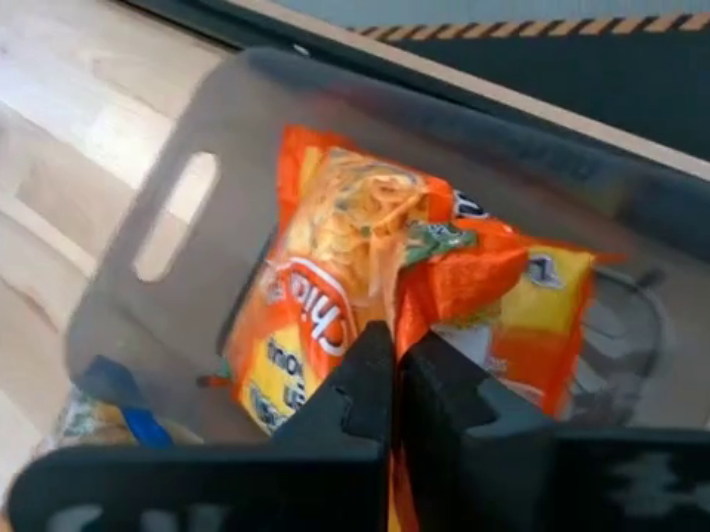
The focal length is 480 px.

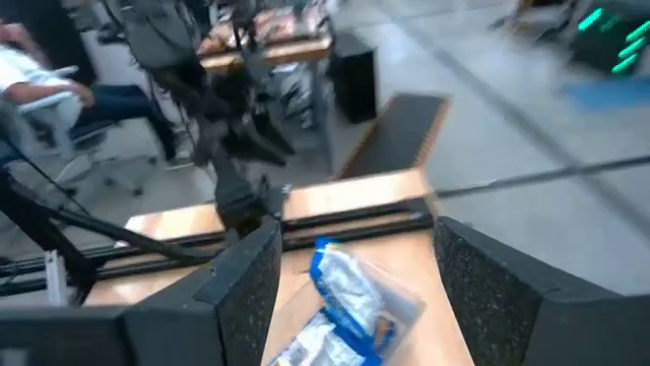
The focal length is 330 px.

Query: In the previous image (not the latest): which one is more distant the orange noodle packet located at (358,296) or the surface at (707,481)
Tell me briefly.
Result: The orange noodle packet located at (358,296) is the farther one.
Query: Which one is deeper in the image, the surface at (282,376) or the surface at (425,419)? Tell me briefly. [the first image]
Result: The surface at (282,376) is farther.
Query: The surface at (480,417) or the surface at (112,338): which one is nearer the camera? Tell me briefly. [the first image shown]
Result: Should be the surface at (480,417).
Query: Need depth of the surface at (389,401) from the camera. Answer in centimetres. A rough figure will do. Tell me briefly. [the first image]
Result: Around 7 cm.
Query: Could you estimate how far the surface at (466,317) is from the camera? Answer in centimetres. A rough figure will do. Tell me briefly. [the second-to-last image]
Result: Depth: 11 cm.
